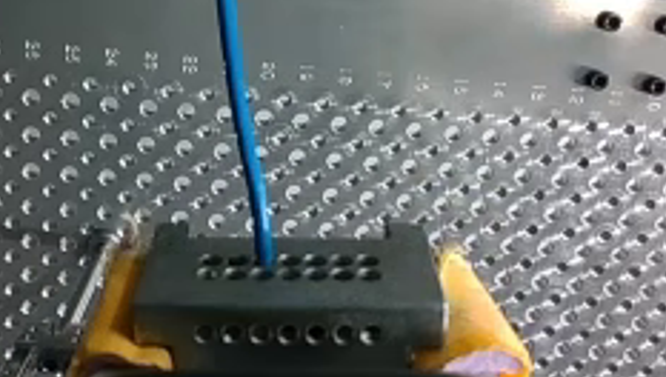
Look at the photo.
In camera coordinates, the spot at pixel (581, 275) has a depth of 488mm.
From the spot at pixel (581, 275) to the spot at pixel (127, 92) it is 266mm.
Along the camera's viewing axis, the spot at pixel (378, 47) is 436mm out.
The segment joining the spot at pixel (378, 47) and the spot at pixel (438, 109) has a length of 48mm.
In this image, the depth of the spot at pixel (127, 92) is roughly 435mm.
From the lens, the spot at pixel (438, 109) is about 454mm away.
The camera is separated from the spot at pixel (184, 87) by 436mm.
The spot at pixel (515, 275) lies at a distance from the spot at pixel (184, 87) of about 209mm.
